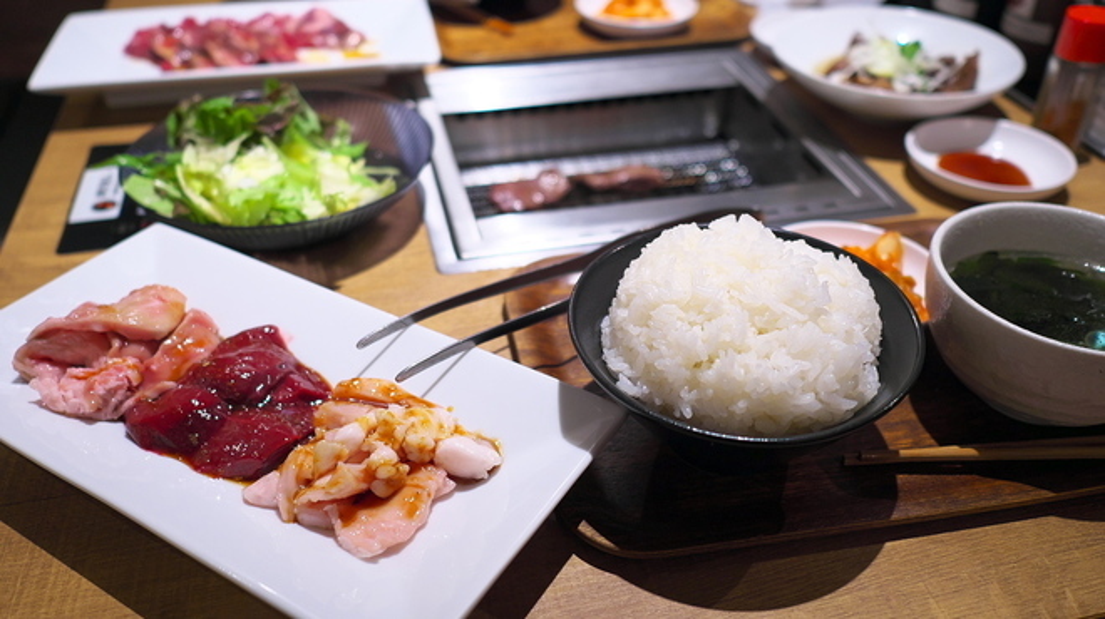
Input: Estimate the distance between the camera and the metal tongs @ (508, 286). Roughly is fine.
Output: Roughly 441 millimeters.
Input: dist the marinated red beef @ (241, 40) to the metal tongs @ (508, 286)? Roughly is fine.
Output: Roughly 295 millimeters.
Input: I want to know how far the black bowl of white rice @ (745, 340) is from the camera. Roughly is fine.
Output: Roughly 339 millimeters.
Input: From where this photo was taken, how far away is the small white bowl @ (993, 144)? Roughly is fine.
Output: Roughly 575 millimeters.
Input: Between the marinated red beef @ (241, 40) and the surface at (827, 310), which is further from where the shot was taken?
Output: The marinated red beef @ (241, 40).
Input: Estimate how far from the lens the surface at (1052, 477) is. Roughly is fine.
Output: Roughly 376 millimeters.
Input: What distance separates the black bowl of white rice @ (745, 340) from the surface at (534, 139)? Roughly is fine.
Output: Roughly 359 millimeters.
